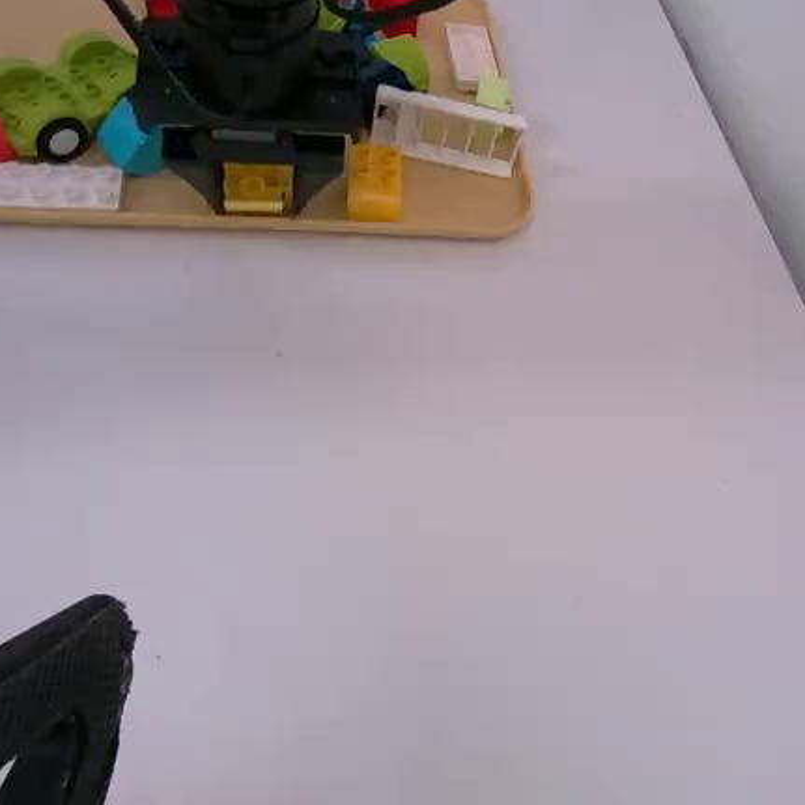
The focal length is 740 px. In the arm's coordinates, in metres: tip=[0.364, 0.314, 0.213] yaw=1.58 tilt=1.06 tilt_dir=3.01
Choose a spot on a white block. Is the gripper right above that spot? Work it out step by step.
White block: at (19, 185)
Spot straight below the gripper: (349, 782)
Offset right in the image ≈ -0.205 m
Offset up in the image ≈ 0.278 m
Image right, in the arm's axes = (cos(yaw), sin(yaw)) = (cos(1.58), sin(1.58)) = (-0.009, 1.000)
Image up, in the arm's axes = (-sin(yaw), cos(yaw)) = (-1.000, -0.009)
Move = offset right · image right + offset up · image up = -0.205 · (-0.009, 1.000) + 0.278 · (-1.000, -0.009) = (-0.276, -0.208) m
Target = tip + move = (0.364, 0.314) + (-0.276, -0.208) = (0.088, 0.106) m
Length of the move = √((-0.276)² + (-0.208)²) = 0.346 m
Lined up (within 0.02 m)? 0.346 ≥ 0.02, so no
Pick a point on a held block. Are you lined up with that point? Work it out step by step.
Held block: at (260, 189)
Spot straight below the gripper: (349, 782)
Offset right in the image ≈ -0.079 m
Offset up in the image ≈ 0.289 m
Image right, in the arm's axes = (cos(yaw), sin(yaw)) = (cos(1.58), sin(1.58)) = (-0.009, 1.000)
Image up, in the arm's axes = (-sin(yaw), cos(yaw)) = (-1.000, -0.009)
Move = offset right · image right + offset up · image up = -0.079 · (-0.009, 1.000) + 0.289 · (-1.000, -0.009) = (-0.288, -0.082) m
Target = tip + move = (0.364, 0.314) + (-0.288, -0.082) = (0.076, 0.232) m
Length of the move = √((-0.288)² + (-0.082)²) = 0.299 m
Lined up (within 0.02 m)? 0.299 ≥ 0.02, so no
